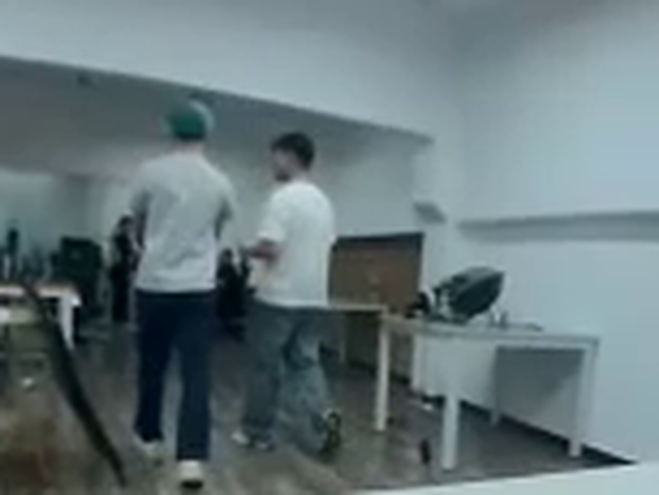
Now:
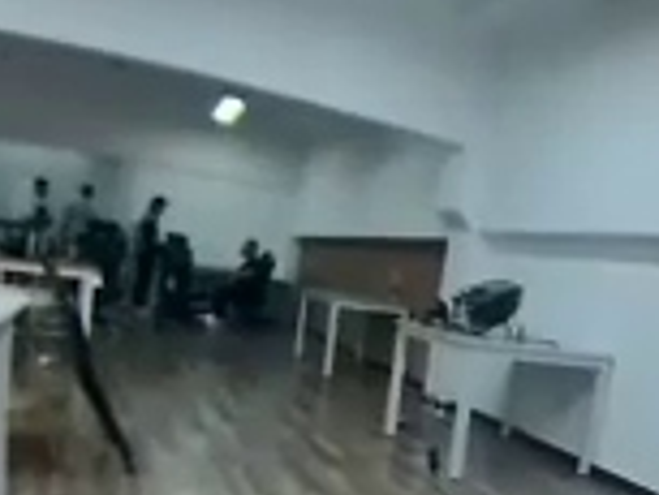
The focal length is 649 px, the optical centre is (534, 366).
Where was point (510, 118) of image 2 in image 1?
[478, 106]
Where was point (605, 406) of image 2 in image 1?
[592, 386]
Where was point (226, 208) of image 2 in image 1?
[199, 218]
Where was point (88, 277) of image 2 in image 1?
[66, 296]
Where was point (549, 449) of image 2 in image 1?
[539, 434]
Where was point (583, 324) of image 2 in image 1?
[565, 307]
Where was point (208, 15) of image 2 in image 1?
[170, 22]
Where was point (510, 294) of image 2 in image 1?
[491, 282]
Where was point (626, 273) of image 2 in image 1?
[605, 252]
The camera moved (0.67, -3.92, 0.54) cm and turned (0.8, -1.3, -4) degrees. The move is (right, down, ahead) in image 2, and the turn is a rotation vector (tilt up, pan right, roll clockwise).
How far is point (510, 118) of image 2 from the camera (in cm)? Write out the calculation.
In image 1: (478, 106)
Lens distortion: too large to triangulate
Depth by eye ≈ 444.5 cm
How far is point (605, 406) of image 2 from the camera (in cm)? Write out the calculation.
In image 1: (592, 386)
Lens distortion: small
Without the rotation = (592, 386) rotated by (-0.8, 1.3, 4) degrees = (605, 400)
Disparity in y = 400 - 406 = -6 px, too small to triangulate
Depth by eye ≈ 369.3 cm
